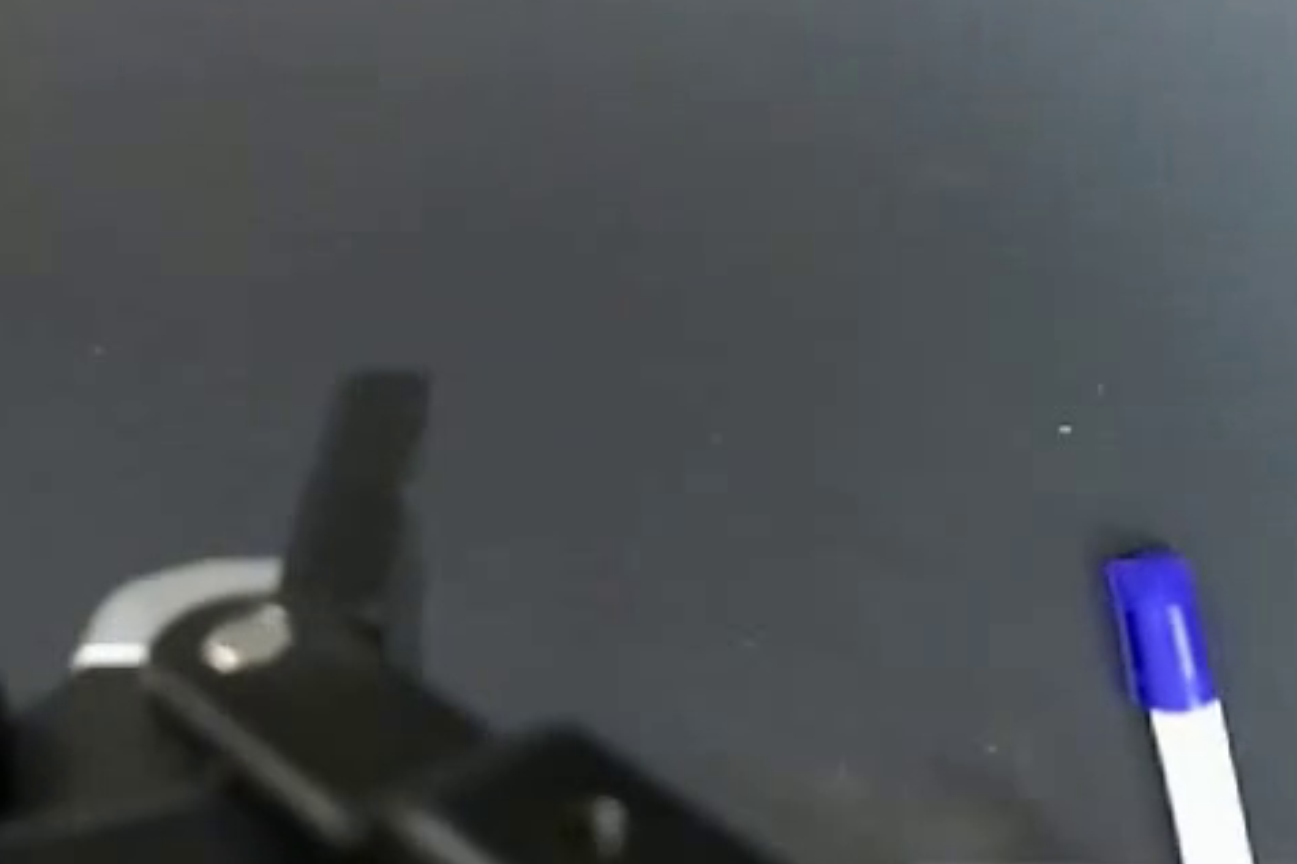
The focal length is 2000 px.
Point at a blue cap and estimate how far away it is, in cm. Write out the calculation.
Location: (1148, 581)
Endpoints: (1141, 551), (1178, 710)
Apparent size = √((1178 − 1141)² + (710 − 551)²) = 163 px
True size ≈ 4.0 cm
Depth = focal length × true size / apparent size = 2000 × 4.0 / 163 = 49.1 cm
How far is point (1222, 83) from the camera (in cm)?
46.4
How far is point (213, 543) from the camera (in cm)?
51.5
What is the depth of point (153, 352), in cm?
50.7
